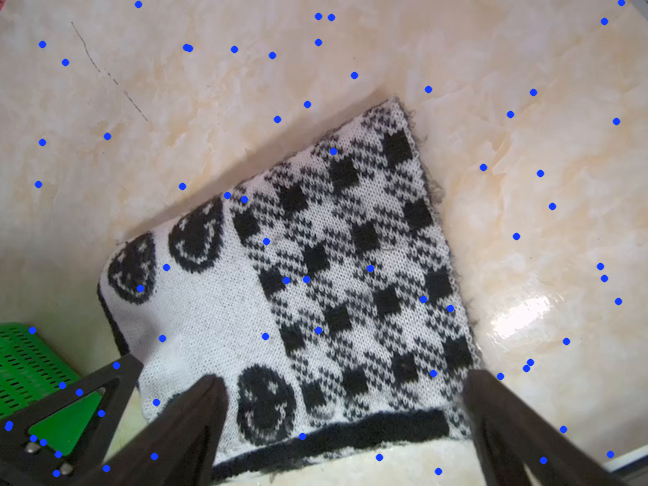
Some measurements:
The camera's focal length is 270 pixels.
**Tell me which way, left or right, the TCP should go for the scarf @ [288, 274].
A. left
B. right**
A

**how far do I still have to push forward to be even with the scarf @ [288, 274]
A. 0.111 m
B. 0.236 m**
A

